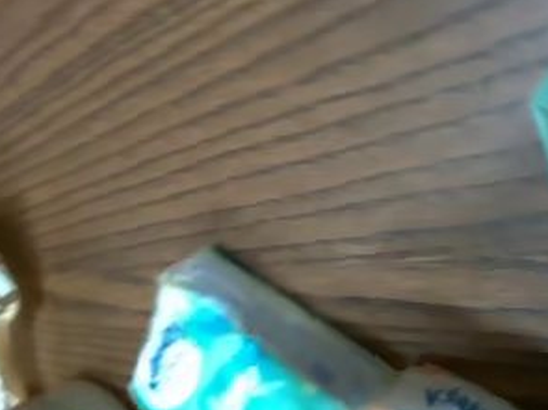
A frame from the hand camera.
| viewer distance to the surface at <311, 240> | 17.7 centimeters. |
| larger camera distance the surface at <234, 153> or the surface at <446, 69> | The surface at <234, 153>. |
| more remote of the surface at <443, 405> and the surface at <160, 351> | The surface at <160, 351>. |
| the surface at <534, 123>–the surface at <446, 69> distance | 2.4 centimeters. |
| farther object (the surface at <534, 123> | the surface at <125, 182>) | The surface at <125, 182>. |
| the surface at <160, 351> to the surface at <125, 182> dist | 6.7 centimeters. |
